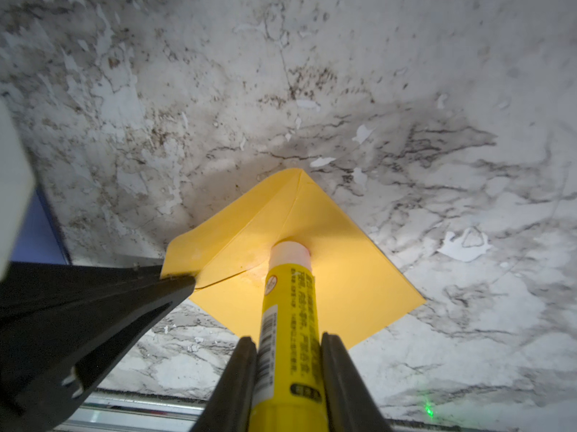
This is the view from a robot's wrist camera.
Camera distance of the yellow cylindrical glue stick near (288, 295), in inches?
3.6 inches.

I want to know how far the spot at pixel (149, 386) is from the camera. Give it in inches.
8.0 inches.

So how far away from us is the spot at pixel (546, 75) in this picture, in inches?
4.0 inches.

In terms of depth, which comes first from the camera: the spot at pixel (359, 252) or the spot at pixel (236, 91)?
The spot at pixel (236, 91).

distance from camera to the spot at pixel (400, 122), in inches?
4.4 inches.

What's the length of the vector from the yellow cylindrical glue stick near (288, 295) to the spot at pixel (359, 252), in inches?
2.3 inches.

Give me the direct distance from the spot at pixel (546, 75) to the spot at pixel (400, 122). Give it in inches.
2.3 inches.

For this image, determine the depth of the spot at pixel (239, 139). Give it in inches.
4.6 inches.

